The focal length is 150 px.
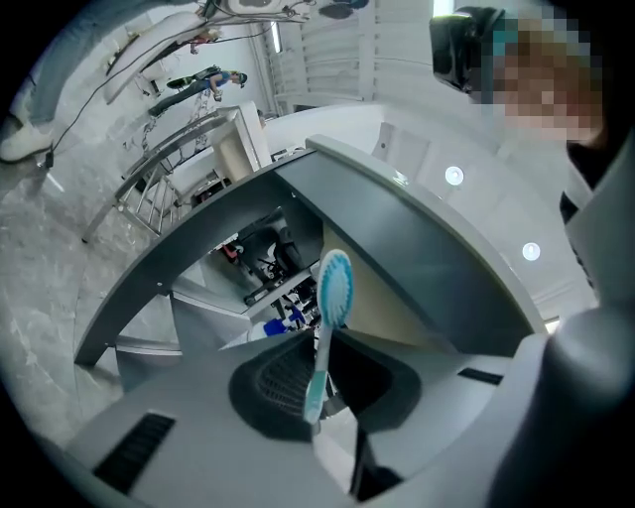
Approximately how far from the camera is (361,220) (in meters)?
0.131

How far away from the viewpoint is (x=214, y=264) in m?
0.729

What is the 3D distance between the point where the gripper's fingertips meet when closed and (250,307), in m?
0.393

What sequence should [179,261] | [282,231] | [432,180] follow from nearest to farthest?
[179,261]
[282,231]
[432,180]

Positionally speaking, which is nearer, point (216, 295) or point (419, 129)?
point (216, 295)

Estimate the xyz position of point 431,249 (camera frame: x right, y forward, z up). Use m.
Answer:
(0.095, 0.110, 0.005)

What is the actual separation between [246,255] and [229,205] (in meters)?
1.022

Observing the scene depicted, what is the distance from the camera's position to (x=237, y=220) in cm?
20.5

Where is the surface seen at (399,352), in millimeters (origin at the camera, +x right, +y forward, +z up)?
(40, 61, -48)

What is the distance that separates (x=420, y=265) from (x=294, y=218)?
0.231 meters

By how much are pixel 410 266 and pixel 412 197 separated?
0.076 metres

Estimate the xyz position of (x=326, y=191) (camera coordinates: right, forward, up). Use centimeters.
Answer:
(0.9, 15.3, 6.8)

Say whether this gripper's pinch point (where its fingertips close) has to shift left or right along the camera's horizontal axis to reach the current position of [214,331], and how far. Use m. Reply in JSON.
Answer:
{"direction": "left", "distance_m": 0.212}

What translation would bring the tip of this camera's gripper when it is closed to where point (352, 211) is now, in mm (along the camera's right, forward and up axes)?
(24, 27, 95)

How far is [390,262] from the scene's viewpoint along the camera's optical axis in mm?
109

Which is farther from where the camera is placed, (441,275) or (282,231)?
(282,231)

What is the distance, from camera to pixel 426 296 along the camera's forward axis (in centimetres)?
9.3

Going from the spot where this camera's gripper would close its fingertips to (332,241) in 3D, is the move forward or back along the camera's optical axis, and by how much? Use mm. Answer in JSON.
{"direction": "forward", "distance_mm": 118}

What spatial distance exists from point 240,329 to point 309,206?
0.365 meters

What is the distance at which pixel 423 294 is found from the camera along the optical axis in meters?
0.095

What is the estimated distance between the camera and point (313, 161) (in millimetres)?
188

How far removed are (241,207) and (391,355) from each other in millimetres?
229

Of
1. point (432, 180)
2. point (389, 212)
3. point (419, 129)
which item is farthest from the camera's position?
point (432, 180)

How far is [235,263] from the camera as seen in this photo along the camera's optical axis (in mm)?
1021

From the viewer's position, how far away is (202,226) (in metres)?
0.172

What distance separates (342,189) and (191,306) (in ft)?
1.069

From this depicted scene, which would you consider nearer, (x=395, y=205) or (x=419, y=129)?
(x=395, y=205)
